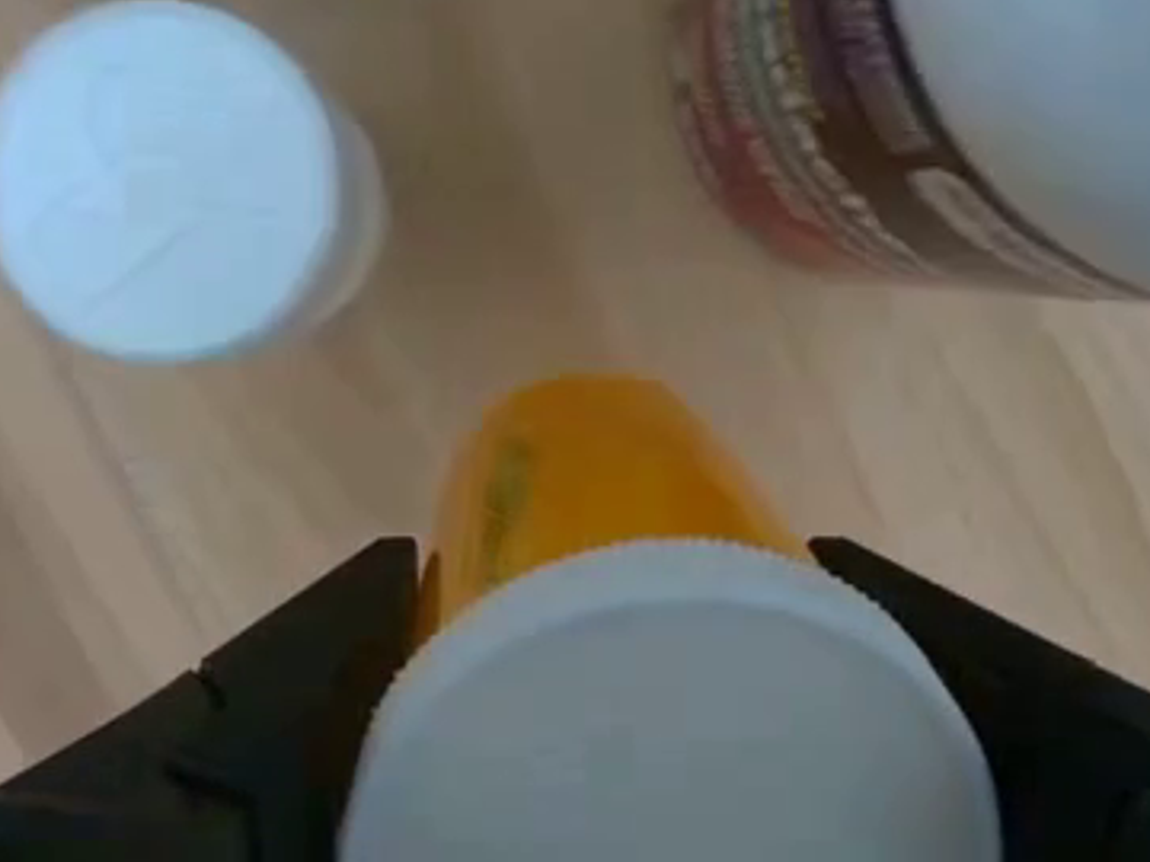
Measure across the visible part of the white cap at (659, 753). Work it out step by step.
Real span ≈ 3.8 cm
Edges: (365, 753), (979, 753)
Span in pixels = 979 - 365 = 614 px
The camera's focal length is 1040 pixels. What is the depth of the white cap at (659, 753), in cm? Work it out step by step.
Distance from the camera = focal length · real span / span in pixels = 1040 · 3.8 / 614 = 6.4 cm
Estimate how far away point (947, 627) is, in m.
0.082
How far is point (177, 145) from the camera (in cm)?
9.5
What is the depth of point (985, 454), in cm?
18.9
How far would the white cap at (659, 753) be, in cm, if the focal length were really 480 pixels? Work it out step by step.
Distance from the camera = focal length · real span / span in pixels = 480 · 3.8 / 614 = 3.0 cm
